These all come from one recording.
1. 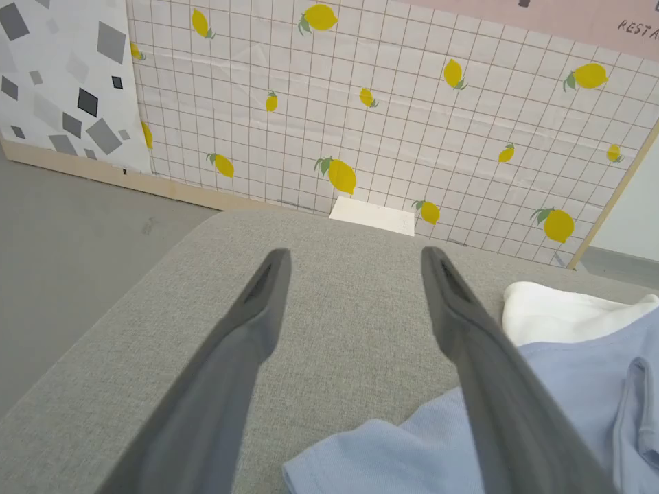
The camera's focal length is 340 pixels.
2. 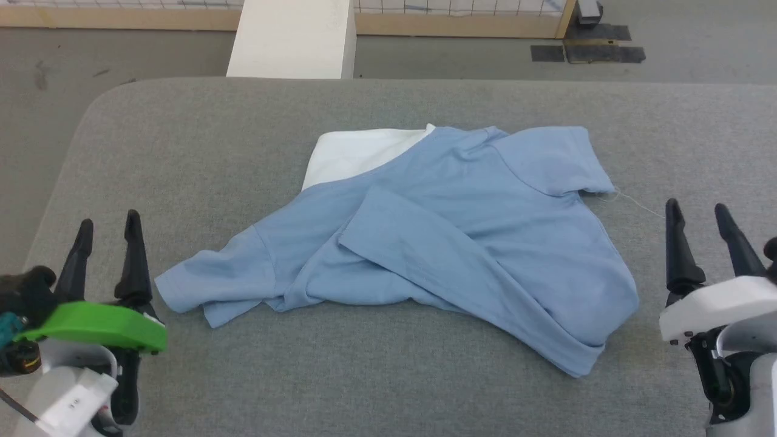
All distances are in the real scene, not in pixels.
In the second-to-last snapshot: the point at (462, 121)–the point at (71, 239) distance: 0.97 m
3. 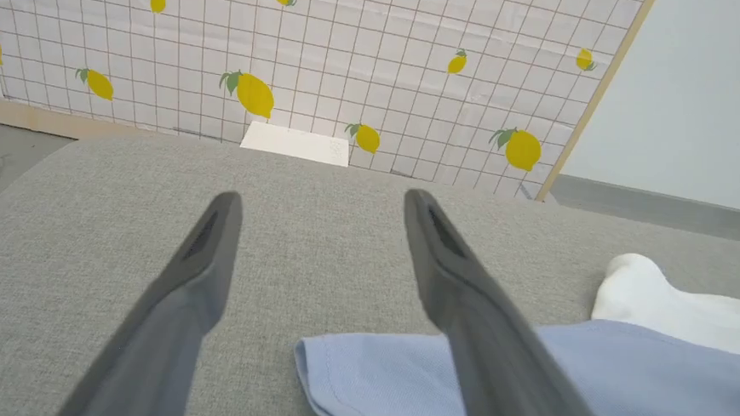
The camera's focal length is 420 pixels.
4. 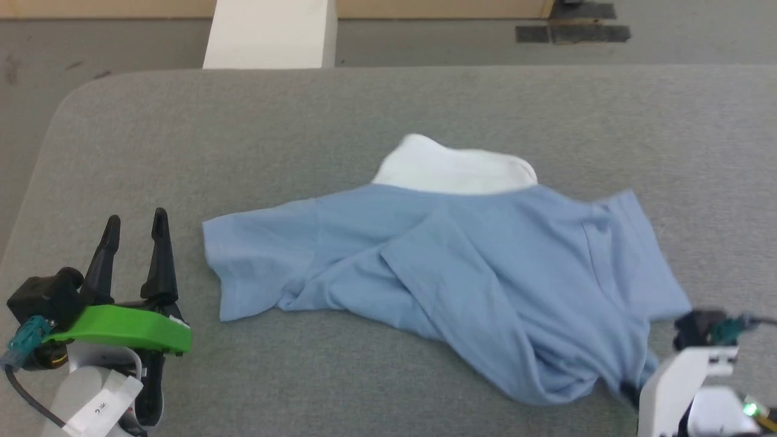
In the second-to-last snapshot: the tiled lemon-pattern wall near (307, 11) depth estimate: 0.72 m
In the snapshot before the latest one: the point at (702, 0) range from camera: 0.93 m
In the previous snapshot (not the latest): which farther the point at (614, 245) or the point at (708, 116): the point at (708, 116)
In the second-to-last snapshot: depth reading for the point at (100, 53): 0.73 m
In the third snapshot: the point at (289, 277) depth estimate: 0.26 m
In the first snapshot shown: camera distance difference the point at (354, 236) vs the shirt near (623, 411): 0.16 m
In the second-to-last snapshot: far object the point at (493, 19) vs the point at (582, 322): the point at (493, 19)
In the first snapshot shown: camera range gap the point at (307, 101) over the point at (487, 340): 0.70 m
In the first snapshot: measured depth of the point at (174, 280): 0.31 m
